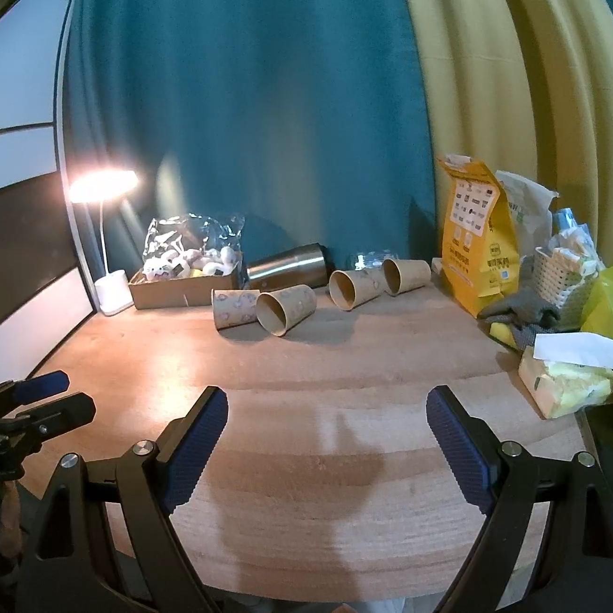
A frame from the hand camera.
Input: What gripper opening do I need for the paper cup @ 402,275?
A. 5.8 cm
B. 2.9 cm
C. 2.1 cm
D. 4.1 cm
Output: A. 5.8 cm
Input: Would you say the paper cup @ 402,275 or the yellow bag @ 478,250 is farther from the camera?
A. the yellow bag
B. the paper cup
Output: B. the paper cup
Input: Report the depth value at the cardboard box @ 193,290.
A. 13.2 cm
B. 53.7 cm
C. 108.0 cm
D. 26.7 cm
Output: B. 53.7 cm
